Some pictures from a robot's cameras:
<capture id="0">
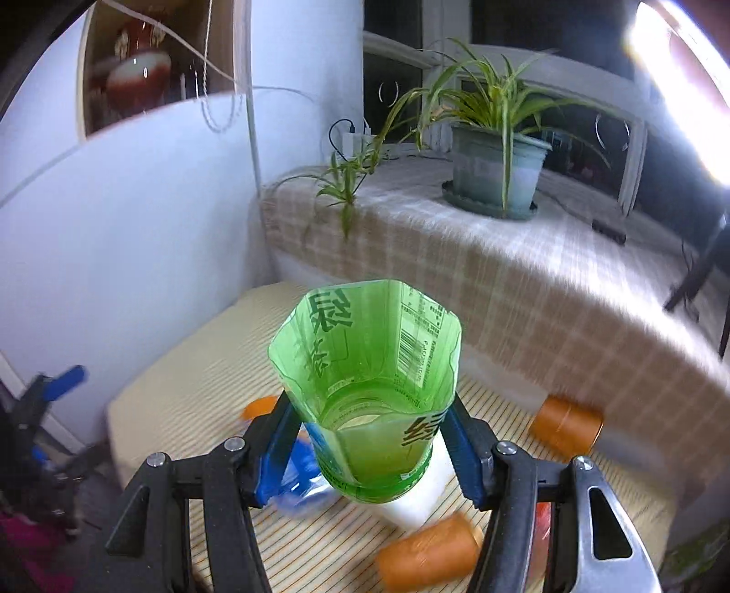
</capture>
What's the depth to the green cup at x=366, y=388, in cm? 13.3
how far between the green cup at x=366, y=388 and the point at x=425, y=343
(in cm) 4.1
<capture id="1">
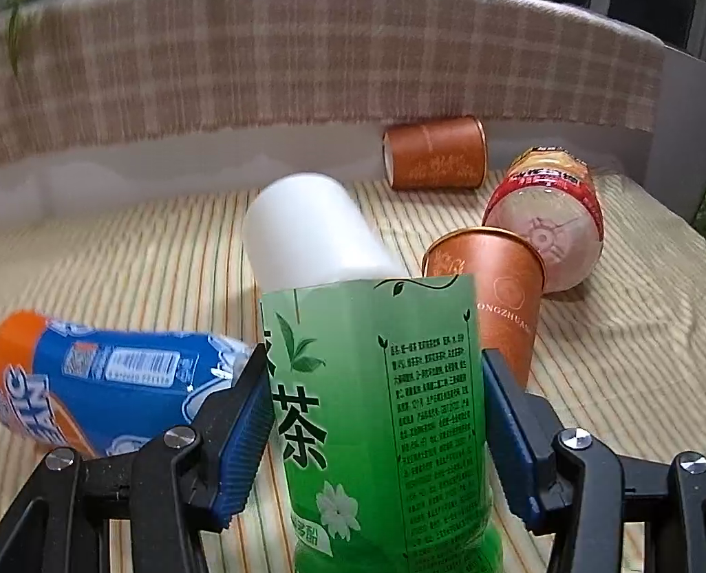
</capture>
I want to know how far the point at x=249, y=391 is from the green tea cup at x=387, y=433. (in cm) 3.5
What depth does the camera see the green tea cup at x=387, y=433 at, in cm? 8.8
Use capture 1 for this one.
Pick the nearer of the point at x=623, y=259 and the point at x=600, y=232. point at x=600, y=232
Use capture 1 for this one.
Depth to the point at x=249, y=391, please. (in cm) 10.0
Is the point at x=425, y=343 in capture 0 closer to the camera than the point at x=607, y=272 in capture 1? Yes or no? yes
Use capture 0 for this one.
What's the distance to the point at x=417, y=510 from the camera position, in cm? 19.2
